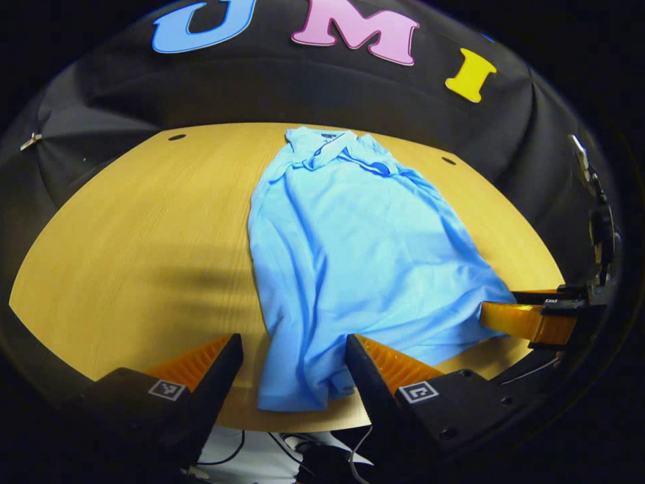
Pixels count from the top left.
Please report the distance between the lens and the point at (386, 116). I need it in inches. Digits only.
22.1

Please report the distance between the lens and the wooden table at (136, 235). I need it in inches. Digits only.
7.0

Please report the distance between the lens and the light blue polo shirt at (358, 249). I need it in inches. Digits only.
8.4

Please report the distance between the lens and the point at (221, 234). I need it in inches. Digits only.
8.0

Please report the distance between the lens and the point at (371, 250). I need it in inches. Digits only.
8.4

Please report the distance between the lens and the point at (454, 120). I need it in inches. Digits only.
21.0

